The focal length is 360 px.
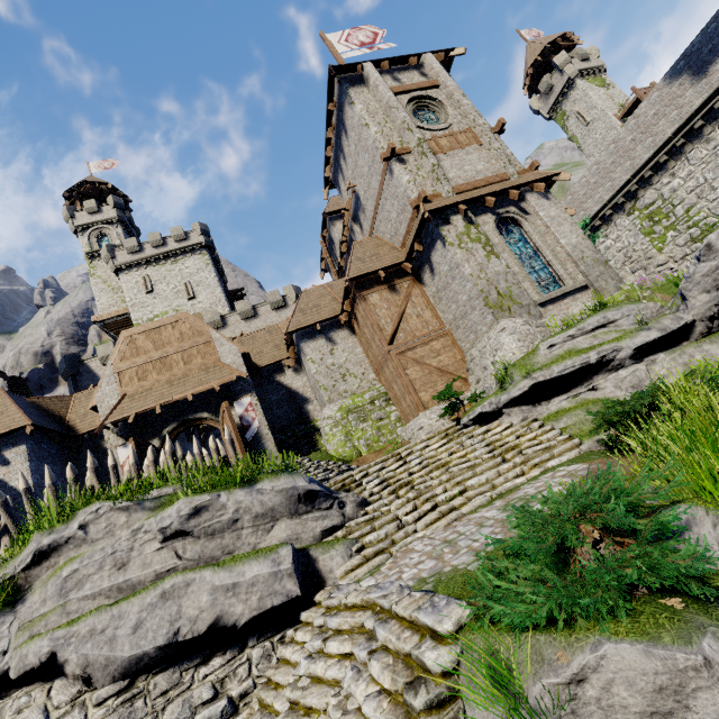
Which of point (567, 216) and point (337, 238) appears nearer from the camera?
point (567, 216)

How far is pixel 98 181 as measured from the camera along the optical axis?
46688 millimetres

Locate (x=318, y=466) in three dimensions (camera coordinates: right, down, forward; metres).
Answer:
(-1.64, 4.30, 14.42)

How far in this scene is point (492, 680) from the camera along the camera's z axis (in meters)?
3.12

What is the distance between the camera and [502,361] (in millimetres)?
12242

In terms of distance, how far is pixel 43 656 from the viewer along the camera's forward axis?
6.05 meters

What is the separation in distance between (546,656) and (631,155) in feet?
90.7

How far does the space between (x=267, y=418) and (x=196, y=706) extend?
44.5 ft

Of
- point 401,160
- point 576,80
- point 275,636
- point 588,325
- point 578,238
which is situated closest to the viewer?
point 275,636

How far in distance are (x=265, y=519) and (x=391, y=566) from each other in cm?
309

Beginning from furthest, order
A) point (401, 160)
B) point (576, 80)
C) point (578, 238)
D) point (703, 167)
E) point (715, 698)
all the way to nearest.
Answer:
point (576, 80) → point (703, 167) → point (401, 160) → point (578, 238) → point (715, 698)

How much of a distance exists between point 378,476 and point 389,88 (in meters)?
17.3

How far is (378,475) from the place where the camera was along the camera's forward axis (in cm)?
1097

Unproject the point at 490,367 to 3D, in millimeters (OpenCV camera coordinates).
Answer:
(4775, 307, 13117)

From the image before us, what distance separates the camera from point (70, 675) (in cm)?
625

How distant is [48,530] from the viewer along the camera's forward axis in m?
7.41

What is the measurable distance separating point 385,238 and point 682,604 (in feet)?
58.9

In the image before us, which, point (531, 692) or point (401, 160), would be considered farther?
point (401, 160)

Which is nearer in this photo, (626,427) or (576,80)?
(626,427)

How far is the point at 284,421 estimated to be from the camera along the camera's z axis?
19.5 meters

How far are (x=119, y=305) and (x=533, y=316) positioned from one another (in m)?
44.7

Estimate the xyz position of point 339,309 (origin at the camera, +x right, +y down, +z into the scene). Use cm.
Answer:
(-103, -261, 1875)

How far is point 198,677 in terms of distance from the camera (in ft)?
21.7
